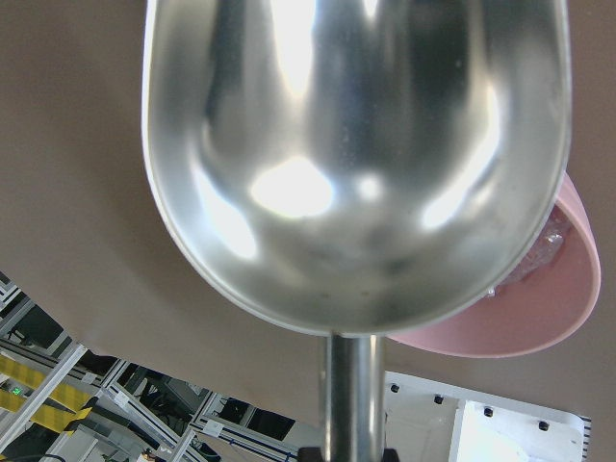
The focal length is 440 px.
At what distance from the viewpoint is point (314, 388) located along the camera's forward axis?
774 mm

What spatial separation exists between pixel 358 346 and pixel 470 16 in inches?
3.49

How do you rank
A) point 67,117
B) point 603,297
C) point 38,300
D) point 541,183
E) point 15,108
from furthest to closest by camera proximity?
point 38,300
point 15,108
point 67,117
point 603,297
point 541,183

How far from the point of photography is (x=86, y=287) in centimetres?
93.4

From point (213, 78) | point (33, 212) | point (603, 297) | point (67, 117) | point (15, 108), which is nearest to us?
point (213, 78)

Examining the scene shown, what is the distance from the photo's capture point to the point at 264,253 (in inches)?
4.67

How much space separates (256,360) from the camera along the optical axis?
80.2cm

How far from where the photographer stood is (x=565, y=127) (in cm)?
10.8

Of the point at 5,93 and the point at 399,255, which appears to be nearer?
the point at 399,255

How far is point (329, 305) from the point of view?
11.0 centimetres

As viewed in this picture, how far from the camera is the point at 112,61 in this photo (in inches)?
16.10

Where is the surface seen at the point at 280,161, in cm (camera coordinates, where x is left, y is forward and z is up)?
(0.8, 12.1, 1.9)

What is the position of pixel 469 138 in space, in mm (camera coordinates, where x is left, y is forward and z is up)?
(-42, 117, 24)

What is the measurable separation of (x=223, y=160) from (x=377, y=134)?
0.140ft

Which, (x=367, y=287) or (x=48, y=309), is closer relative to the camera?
(x=367, y=287)

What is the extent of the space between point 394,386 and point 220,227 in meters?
0.541

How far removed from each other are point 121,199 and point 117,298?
0.377 meters

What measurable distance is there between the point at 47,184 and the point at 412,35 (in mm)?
679

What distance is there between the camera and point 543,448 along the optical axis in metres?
0.518

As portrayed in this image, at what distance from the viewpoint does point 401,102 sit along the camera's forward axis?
0.119m

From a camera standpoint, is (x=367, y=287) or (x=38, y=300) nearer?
(x=367, y=287)

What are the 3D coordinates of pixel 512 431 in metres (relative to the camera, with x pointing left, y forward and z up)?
(-0.238, 0.521, -0.237)

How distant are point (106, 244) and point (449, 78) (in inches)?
27.92
